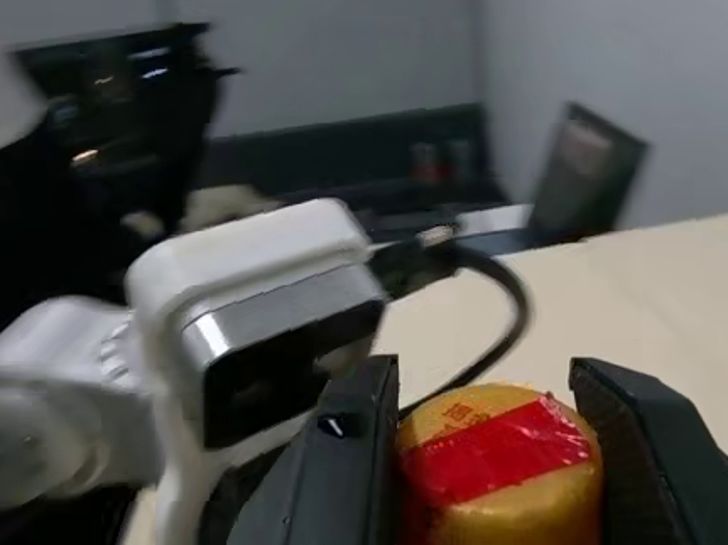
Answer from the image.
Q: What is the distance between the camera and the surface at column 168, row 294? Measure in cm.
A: 13.0 centimeters.
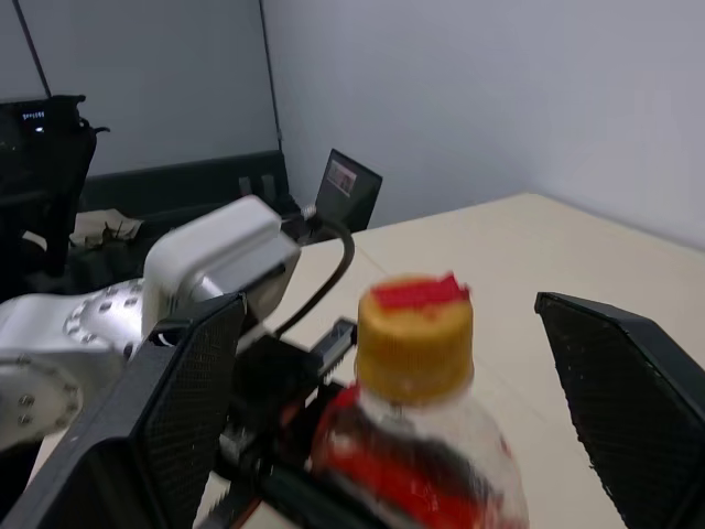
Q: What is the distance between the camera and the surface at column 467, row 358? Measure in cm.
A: 11.5 centimeters.
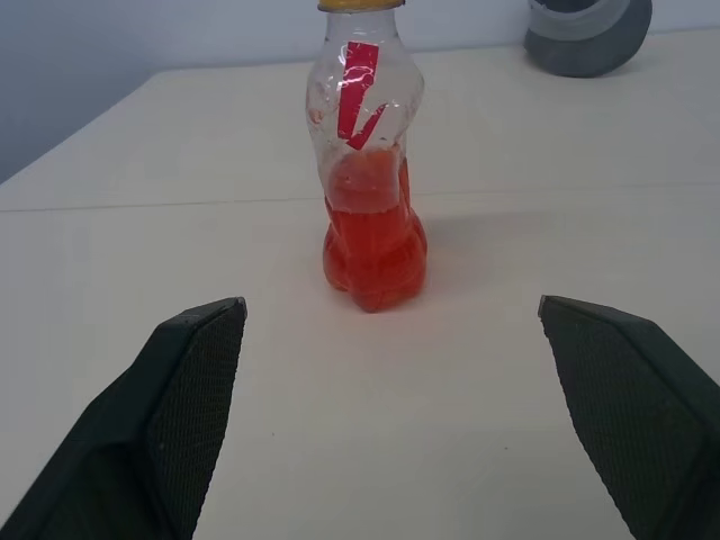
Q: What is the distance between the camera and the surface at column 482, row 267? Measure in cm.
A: 26.3 centimeters.
